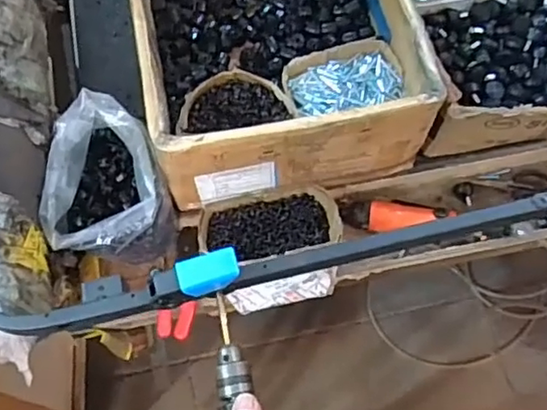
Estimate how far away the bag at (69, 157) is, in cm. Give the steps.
Endpoints: (107, 94), (107, 258)
Real size: about 21.0 cm
Size in the image = 258 - 94 = 164 px
Focal length: about 610 px
Depth = focal length * real size / size in the image = 610 * 21.0 / 164 = 78.1 cm
